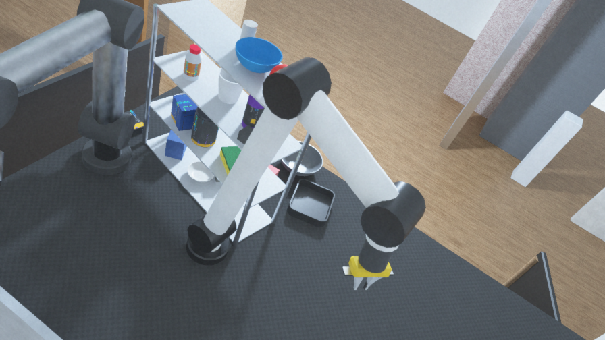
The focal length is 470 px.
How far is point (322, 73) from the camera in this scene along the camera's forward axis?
874 mm

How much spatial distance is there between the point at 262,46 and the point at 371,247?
1.901 ft

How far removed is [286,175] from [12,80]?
908 millimetres

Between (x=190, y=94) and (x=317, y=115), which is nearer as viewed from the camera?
(x=317, y=115)

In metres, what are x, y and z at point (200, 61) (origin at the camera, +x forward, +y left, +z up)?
(1.286, 0.279, 0.299)

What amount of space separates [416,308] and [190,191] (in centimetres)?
78.5

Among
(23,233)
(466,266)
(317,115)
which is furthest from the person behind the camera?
(466,266)

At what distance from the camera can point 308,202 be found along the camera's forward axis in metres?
1.589

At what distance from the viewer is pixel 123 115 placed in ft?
4.410

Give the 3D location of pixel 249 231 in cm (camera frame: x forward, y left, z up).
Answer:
(143.2, 16.2, -18.7)

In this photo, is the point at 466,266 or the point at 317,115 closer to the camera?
the point at 317,115

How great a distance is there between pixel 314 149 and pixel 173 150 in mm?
502

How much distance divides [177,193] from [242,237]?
0.817 feet

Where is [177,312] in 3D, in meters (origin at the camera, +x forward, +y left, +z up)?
(1.196, 0.320, -0.363)

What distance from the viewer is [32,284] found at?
113.7 cm

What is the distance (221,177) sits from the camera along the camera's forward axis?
132.6 cm

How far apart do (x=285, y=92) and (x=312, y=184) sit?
805 millimetres

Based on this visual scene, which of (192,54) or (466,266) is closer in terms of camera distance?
(192,54)

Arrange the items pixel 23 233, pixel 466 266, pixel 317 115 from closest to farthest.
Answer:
pixel 317 115
pixel 23 233
pixel 466 266

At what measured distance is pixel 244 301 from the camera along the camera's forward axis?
4.170 feet

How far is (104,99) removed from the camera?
126.1 centimetres

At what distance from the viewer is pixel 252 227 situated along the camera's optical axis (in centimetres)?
144.6

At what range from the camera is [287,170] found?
5.482ft
